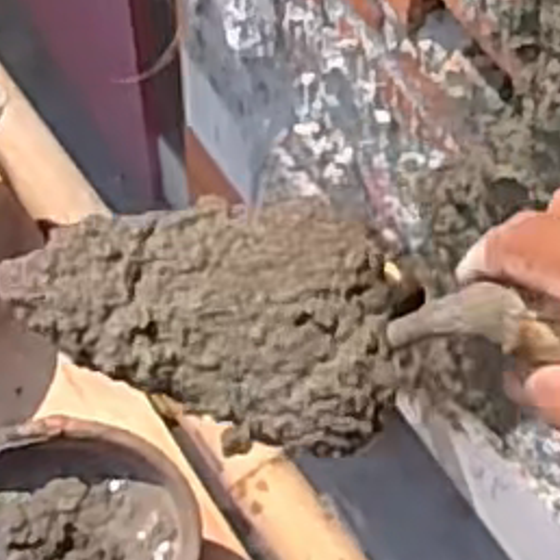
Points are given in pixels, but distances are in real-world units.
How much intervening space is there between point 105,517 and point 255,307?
2.831 feet

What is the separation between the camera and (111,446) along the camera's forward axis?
4.043 ft

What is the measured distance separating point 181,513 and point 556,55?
58.5cm

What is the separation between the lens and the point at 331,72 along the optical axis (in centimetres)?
129.7

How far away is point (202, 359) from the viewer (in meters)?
0.41

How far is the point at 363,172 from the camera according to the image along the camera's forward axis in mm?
1375

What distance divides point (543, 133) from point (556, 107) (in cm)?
3.8

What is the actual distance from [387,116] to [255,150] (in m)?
0.45

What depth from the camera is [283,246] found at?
1.393 feet

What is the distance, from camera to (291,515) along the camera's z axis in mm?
1356

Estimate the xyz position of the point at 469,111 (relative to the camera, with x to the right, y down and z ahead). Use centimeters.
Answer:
(15.7, -13.9, 106.7)

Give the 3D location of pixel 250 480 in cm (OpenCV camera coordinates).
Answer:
(-3.1, 21.2, 136.4)

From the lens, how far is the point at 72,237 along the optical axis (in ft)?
1.38

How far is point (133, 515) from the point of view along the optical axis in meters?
1.24

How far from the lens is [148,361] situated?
408 mm

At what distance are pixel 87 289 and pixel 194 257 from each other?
3.6 centimetres

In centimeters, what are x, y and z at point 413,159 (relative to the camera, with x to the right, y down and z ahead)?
(12.8, -11.6, 124.3)
